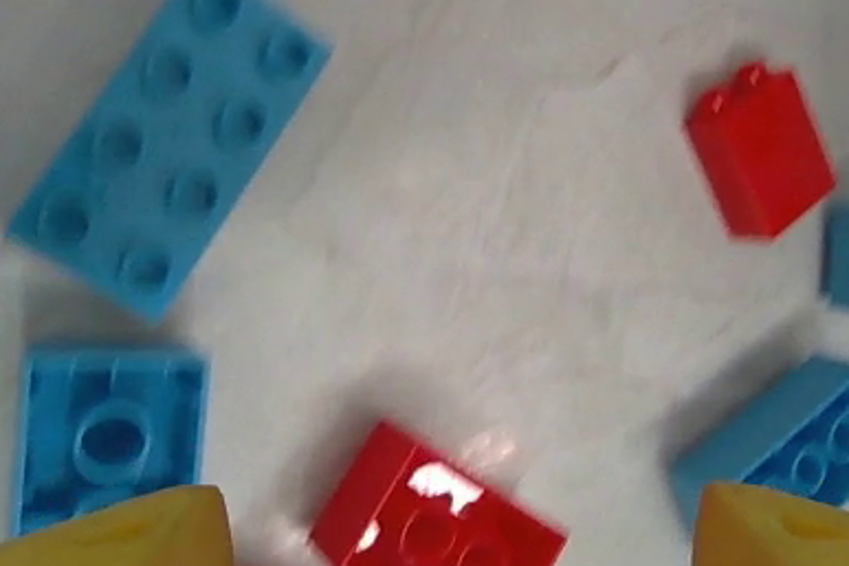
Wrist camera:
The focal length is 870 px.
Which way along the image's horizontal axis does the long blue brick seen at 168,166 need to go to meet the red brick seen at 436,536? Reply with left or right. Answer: Right
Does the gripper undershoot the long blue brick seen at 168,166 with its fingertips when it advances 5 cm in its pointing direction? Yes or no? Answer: Yes
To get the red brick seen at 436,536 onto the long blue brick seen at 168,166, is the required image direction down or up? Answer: Up
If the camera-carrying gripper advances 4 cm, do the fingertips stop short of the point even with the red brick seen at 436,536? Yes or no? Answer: Yes
